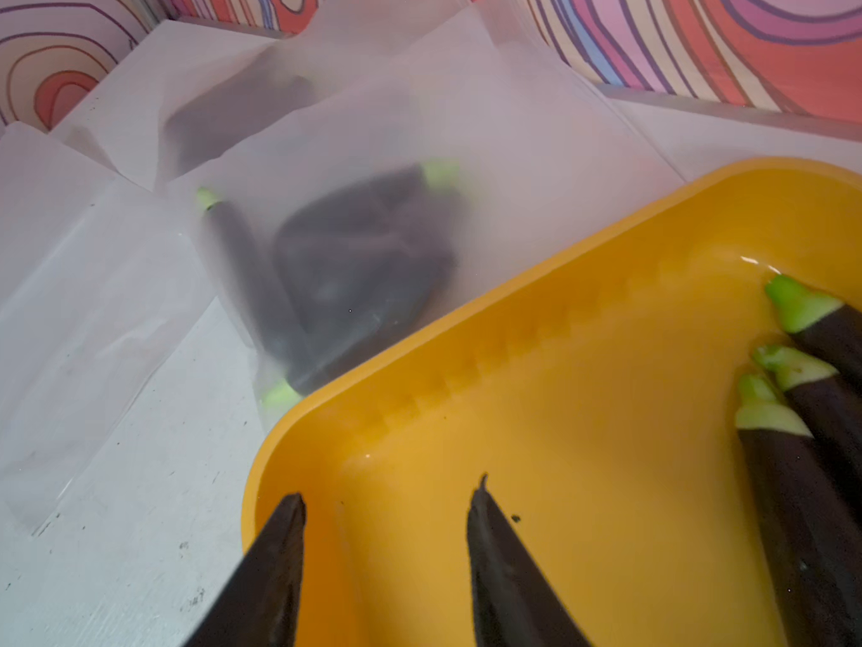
* **yellow tray position in the image:** (527, 355)
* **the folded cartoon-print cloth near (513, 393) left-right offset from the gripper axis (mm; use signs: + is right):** Not in this picture.
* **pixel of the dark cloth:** Not in frame.
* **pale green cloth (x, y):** Not in the image.
